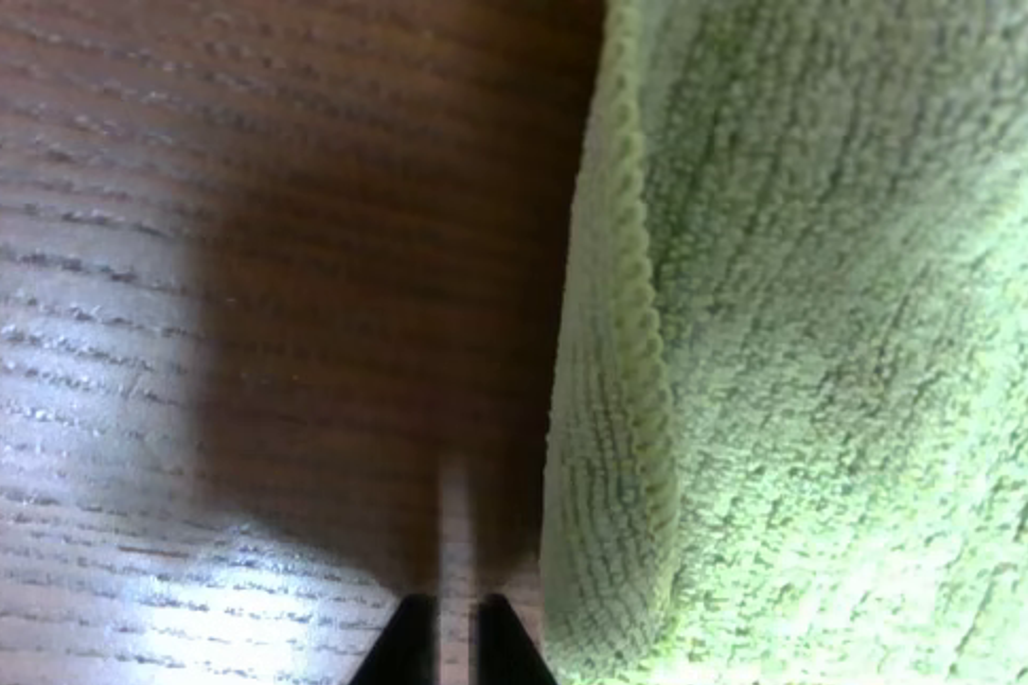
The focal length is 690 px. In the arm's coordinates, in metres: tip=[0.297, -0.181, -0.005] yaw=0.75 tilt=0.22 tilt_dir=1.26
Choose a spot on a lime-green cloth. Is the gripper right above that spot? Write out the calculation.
Lime-green cloth: pixel (831, 531)
Spot straight below the gripper: (431, 595)
Offset right in the image: about 0.060 m
Offset up in the image: about 0.008 m
Image right, in the arm's axes = (cos(yaw), sin(yaw)) = (cos(0.75), sin(0.75)) = (0.732, 0.682)
Image up, in the arm's axes = (-sin(yaw), cos(yaw)) = (-0.682, 0.732)
Move = offset right * image right + offset up * image up = 0.060 * (0.732, 0.682) + 0.008 * (-0.682, 0.732) = (0.038, 0.047) m
Goal = tip + move = (0.297, -0.181) + (0.038, 0.047) = (0.335, -0.134) m
Distance to move = sqrt(0.038^2 + 0.047^2) = 0.060 m
Lined up (within 0.02 m)? 0.060 >= 0.02, so no
